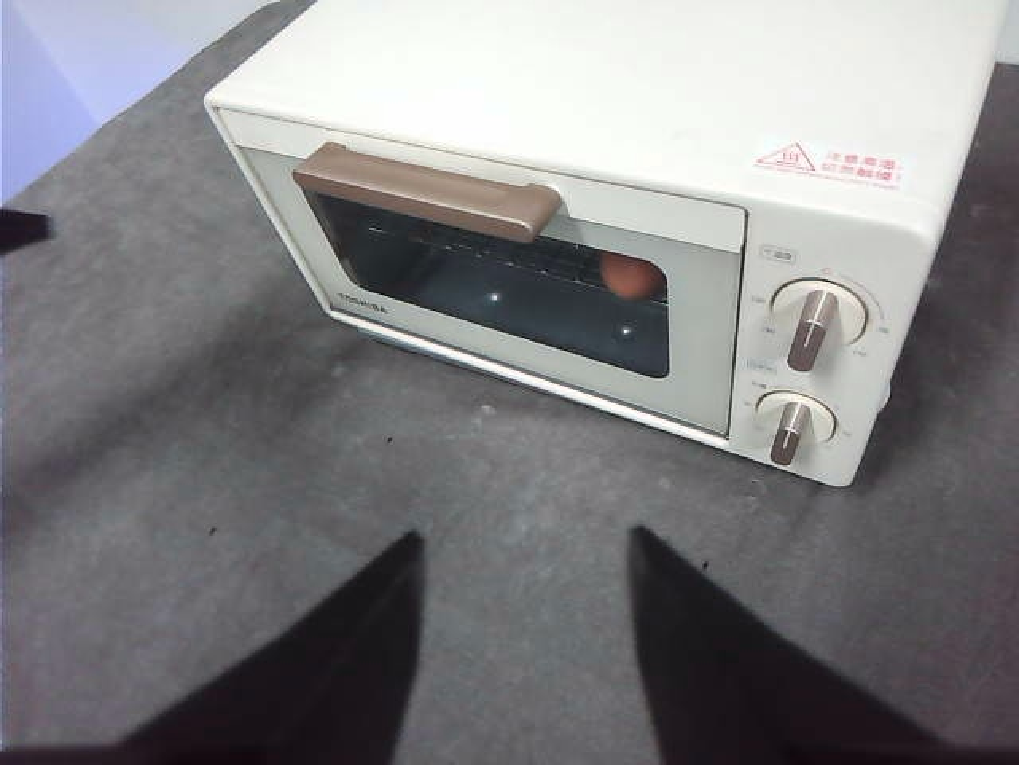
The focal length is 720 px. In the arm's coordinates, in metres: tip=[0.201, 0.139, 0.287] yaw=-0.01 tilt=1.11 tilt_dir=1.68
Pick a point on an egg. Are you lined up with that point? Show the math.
Egg: pixel (631, 278)
Going straight down, the gripper lands: below the image
Offset right in the image ~ 0.025 m
Offset up in the image ~ 0.218 m
Image right, in the arm's axes = (cos(yaw), sin(yaw)) = (cos(-0.01), sin(-0.01)) = (1.000, -0.010)
Image up, in the arm's axes = (-sin(yaw), cos(yaw)) = (0.010, 1.000)
Move = offset right * image right + offset up * image up = 0.025 * (1.000, -0.010) + 0.218 * (0.010, 1.000) = (0.027, 0.218) m
New position = tip + move = (0.201, 0.139) + (0.027, 0.218) = (0.228, 0.357) m
Distance to move = sqrt(0.027**2 + 0.218**2) = 0.220 m
Lined up (within 0.02 m)? 0.220 >= 0.02, so no
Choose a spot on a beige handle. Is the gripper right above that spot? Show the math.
Beige handle: pixel (503, 211)
Going straight down, the gripper lands: below the image
Offset right in the image ~ -0.025 m
Offset up in the image ~ 0.198 m
Image right, in the arm's axes = (cos(yaw), sin(yaw)) = (cos(-0.01), sin(-0.01)) = (1.000, -0.010)
Image up, in the arm's axes = (-sin(yaw), cos(yaw)) = (0.010, 1.000)
Move = offset right * image right + offset up * image up = -0.025 * (1.000, -0.010) + 0.198 * (0.010, 1.000) = (-0.023, 0.198) m
New position = tip + move = (0.201, 0.139) + (-0.023, 0.198) = (0.178, 0.337) m
Distance to move = sqrt((-0.023)**2 + 0.198**2) = 0.199 m
Lined up (within 0.02 m)? 0.199 >= 0.02, so no
